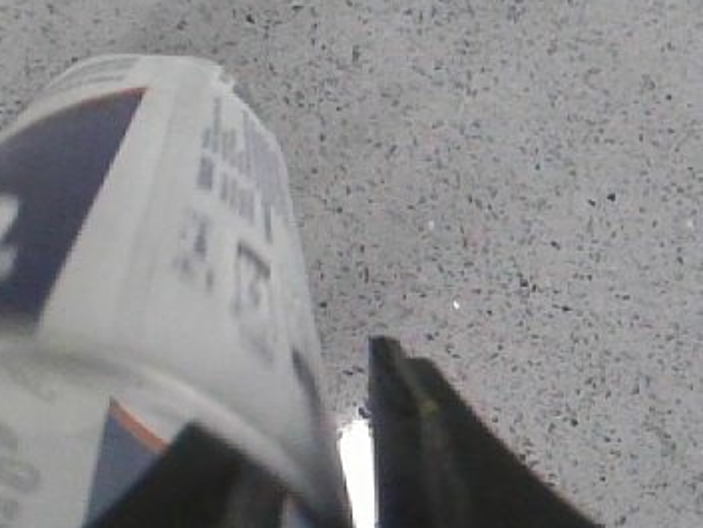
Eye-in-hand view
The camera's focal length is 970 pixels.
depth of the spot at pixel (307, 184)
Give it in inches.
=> 12.3
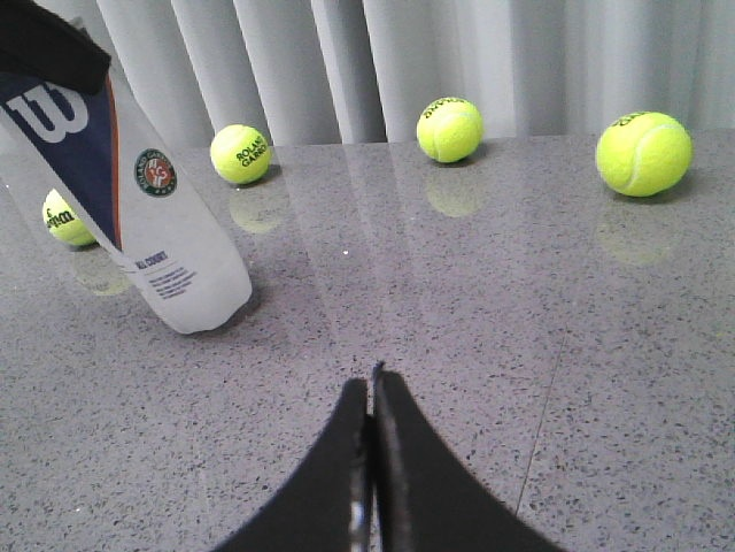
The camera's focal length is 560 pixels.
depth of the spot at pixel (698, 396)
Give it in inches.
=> 11.2
